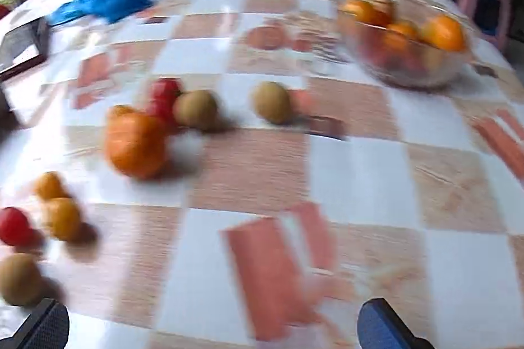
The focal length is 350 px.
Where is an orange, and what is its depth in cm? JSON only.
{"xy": [134, 146], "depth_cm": 17.6}
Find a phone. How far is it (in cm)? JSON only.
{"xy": [25, 45], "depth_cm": 34.9}
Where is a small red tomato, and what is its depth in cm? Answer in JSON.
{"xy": [13, 229], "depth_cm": 16.6}
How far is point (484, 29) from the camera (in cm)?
110.3
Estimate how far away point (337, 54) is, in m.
0.266
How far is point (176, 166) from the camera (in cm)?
20.0
